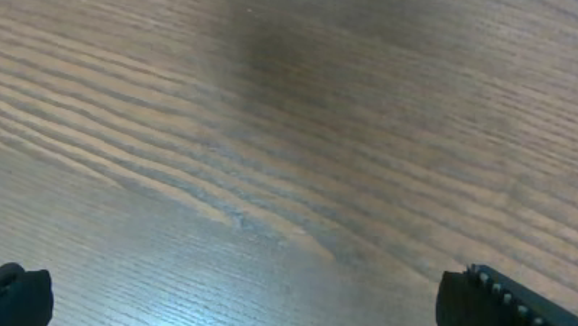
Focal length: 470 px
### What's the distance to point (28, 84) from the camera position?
Roughly 29.0 cm.

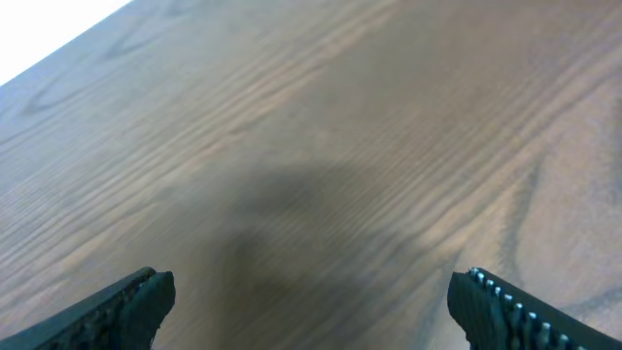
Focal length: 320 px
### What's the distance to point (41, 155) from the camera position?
Roughly 32.1 cm.

